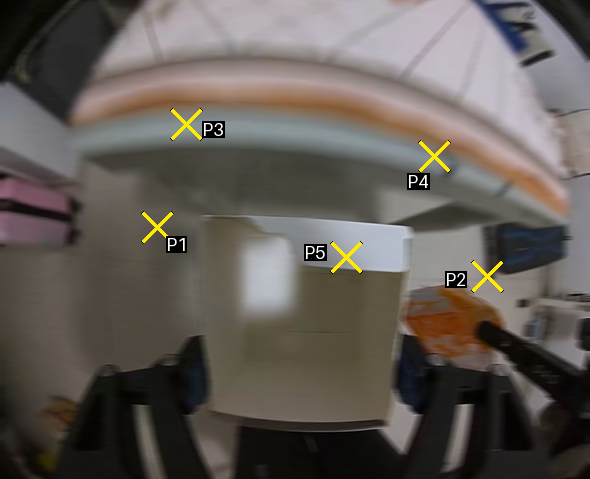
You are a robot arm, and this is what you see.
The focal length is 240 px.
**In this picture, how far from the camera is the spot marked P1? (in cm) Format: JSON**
{"answer_cm": 79.9}

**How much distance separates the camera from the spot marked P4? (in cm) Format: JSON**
{"answer_cm": 16.4}

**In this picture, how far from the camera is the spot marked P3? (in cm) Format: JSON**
{"answer_cm": 14.0}

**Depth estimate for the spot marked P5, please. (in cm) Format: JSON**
{"answer_cm": 8.3}

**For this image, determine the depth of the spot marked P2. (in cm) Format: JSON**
{"answer_cm": 97.6}

